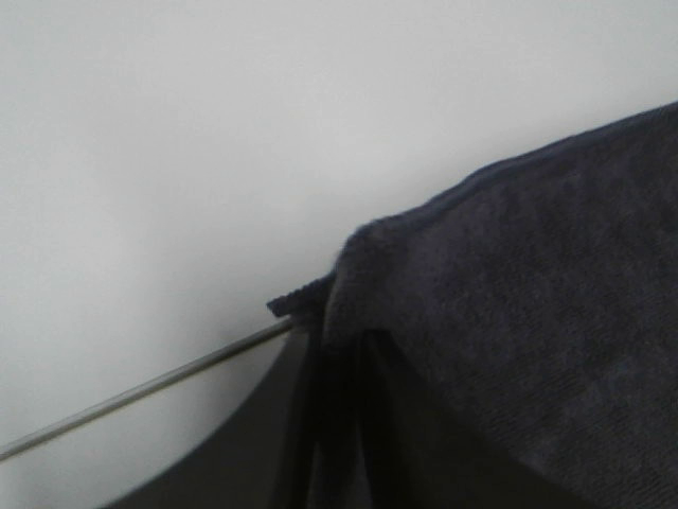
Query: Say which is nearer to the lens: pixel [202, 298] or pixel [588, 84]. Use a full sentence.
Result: Between pixel [202, 298] and pixel [588, 84], the one more in the foreground is pixel [202, 298].
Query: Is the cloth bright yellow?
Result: No, the cloth is dark, a greyish navy colour.
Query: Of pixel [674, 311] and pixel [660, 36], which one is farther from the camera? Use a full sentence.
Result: As for pixel [660, 36] and pixel [674, 311], the farther away is pixel [660, 36].
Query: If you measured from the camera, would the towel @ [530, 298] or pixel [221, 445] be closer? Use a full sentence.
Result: Comparing the towel @ [530, 298] and pixel [221, 445], the smaller distance from the camera belongs to pixel [221, 445].
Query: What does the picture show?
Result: A dark cloth hangs over a thin rod against a pale, plain background, with blurry dark shapes at the bottom edge.
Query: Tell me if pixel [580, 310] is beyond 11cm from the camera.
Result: Yes.
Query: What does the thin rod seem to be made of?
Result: It seems to be made of metal.
